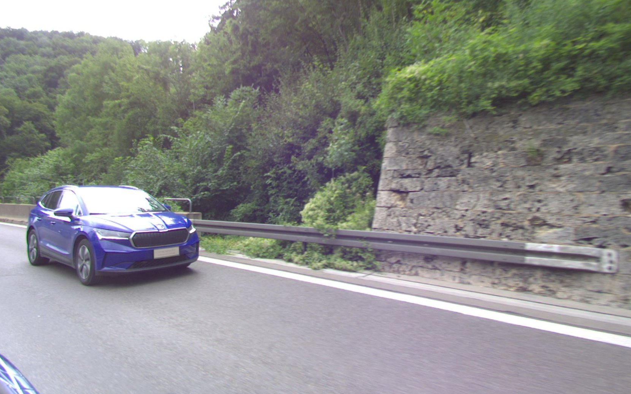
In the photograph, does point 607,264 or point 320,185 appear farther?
point 320,185

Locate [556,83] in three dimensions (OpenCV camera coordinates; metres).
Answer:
(3.82, -1.76, 6.03)

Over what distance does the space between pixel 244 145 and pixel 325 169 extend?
16.9 ft

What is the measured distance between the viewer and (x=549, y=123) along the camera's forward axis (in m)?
5.94

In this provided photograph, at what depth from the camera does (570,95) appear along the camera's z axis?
232 inches

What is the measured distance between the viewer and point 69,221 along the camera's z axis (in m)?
7.09

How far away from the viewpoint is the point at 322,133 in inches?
484

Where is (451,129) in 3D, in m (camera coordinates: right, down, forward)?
(2.47, -1.20, 6.93)

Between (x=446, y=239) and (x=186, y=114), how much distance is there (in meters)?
27.1

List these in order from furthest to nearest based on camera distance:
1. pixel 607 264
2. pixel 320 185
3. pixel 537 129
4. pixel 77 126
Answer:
pixel 77 126
pixel 320 185
pixel 537 129
pixel 607 264

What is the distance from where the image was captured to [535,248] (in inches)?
212

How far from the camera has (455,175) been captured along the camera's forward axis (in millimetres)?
6658

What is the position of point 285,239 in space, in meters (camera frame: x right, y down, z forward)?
(-0.65, 0.88, 8.17)

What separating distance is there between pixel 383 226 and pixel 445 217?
117 cm

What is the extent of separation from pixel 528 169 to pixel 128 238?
24.2 ft

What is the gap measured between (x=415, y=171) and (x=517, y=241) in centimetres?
215

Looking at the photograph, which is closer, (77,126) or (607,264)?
(607,264)

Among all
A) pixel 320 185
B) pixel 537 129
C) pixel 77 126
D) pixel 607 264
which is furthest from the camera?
pixel 77 126

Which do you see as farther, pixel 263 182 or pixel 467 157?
pixel 263 182

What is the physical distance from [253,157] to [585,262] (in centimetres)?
1265

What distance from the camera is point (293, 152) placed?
1328 centimetres

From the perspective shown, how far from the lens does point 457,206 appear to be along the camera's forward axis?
6.46m

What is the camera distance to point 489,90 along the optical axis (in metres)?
6.72
